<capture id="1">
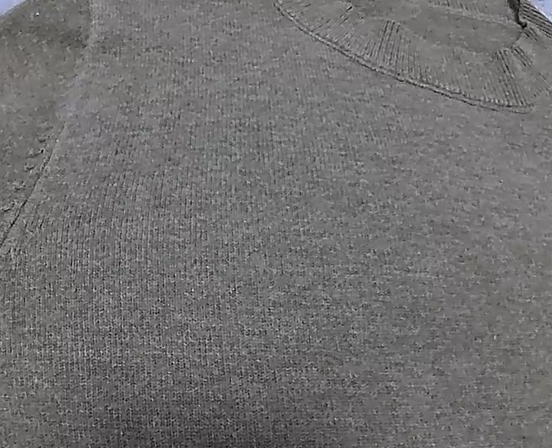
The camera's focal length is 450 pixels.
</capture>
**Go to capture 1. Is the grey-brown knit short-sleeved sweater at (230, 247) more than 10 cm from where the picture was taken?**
Yes.

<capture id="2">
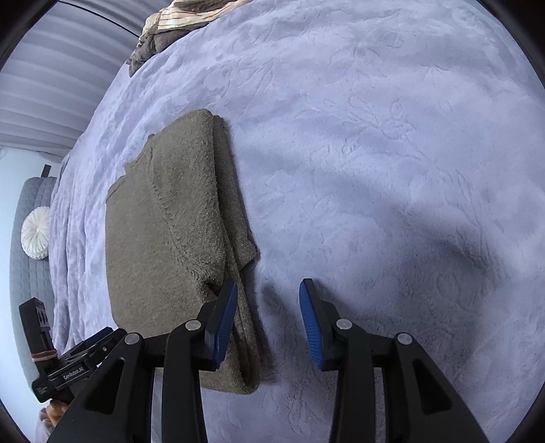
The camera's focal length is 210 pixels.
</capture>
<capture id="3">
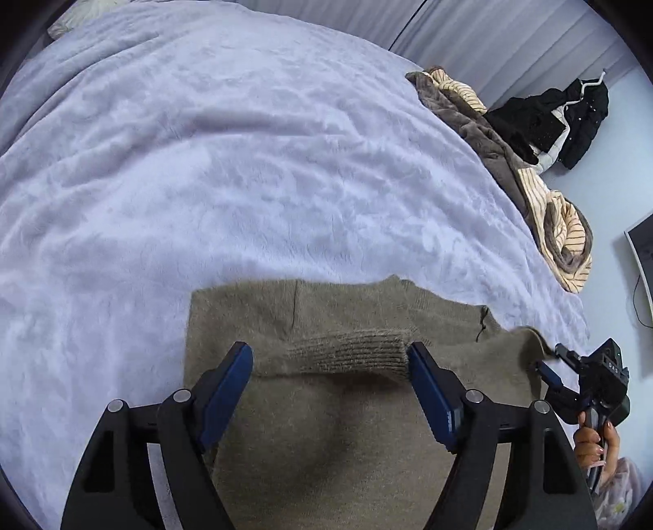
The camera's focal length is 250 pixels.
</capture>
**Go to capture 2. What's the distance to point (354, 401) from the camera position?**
The picture puts point (354, 401) at a depth of 4.0 cm.

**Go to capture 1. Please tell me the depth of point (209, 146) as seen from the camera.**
The camera sees point (209, 146) at a depth of 30.5 cm.

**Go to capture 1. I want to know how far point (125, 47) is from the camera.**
The camera is separated from point (125, 47) by 33.7 cm.

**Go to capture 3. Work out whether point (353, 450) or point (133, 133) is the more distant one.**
Between point (353, 450) and point (133, 133), the greater distance from the camera belongs to point (133, 133).

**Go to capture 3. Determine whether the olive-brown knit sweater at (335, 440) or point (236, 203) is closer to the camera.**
Depth-wise, of the olive-brown knit sweater at (335, 440) and point (236, 203), the nearer is the olive-brown knit sweater at (335, 440).

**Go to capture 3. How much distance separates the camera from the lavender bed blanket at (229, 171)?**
Seen from the camera, the lavender bed blanket at (229, 171) lies at a depth of 23.9 cm.

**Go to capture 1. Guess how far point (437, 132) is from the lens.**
Along the camera's viewing axis, point (437, 132) is 33.9 cm out.

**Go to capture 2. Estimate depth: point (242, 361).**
The distance from the camera to point (242, 361) is 12.7 cm.

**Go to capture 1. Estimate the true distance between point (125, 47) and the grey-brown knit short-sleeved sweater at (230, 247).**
As the crow flies, point (125, 47) to the grey-brown knit short-sleeved sweater at (230, 247) is 19.4 cm.

